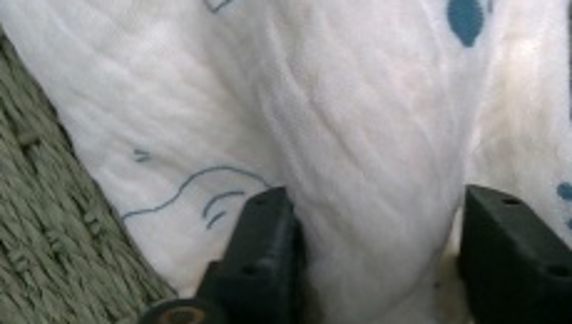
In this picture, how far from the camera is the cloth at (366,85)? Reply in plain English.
80 millimetres.
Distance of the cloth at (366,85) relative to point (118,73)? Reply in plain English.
Roughly 47 millimetres in a straight line.
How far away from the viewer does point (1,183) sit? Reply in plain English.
Roughly 137 millimetres.
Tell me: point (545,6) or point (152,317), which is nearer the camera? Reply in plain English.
Pretty sure it's point (152,317).
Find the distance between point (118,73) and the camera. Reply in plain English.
It's about 102 millimetres away.
